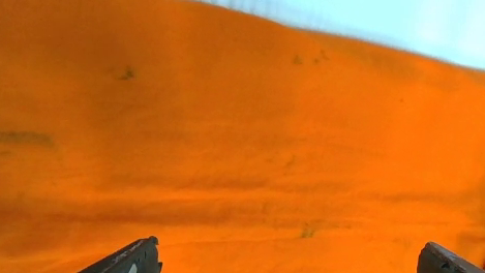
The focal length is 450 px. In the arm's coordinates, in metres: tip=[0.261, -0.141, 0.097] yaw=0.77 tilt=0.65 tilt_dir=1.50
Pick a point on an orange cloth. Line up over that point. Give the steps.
Orange cloth: pixel (88, 114)
Spot straight below the gripper: (198, 171)
Offset right in the picture ≈ -0.044 m
Offset up in the picture ≈ 0.035 m
Picture right, in the arm's axes = (cos(yaw), sin(yaw)) = (cos(0.77), sin(0.77)) = (0.718, 0.696)
Picture up, in the arm's axes = (-sin(yaw), cos(yaw)) = (-0.696, 0.718)
Move = offset right × picture right + offset up × picture up = -0.044 × (0.718, 0.696) + 0.035 × (-0.696, 0.718) = (-0.056, -0.005) m
Target = tip + move = (0.261, -0.141) + (-0.056, -0.005) = (0.205, -0.146) m
Length of the move = √((-0.056)² + (-0.005)²) = 0.056 m
Lined up to begin with (within 0.02 m)? 0.056 ≥ 0.02, so no
